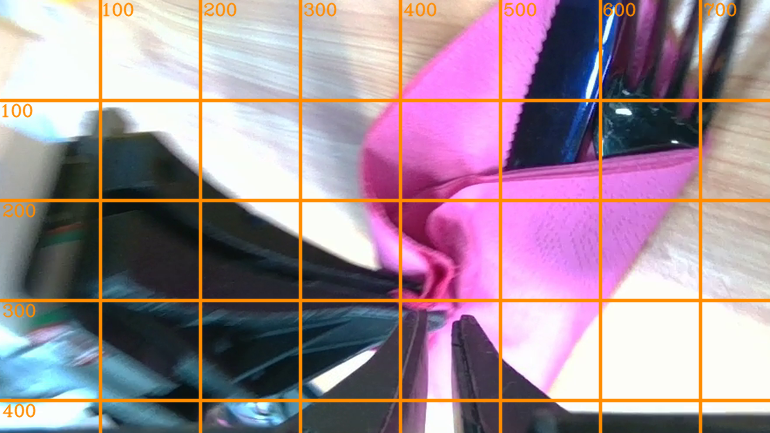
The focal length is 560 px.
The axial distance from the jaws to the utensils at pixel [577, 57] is 3.0 centimetres.
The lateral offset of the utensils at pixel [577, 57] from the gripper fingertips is 3.1 centimetres right.
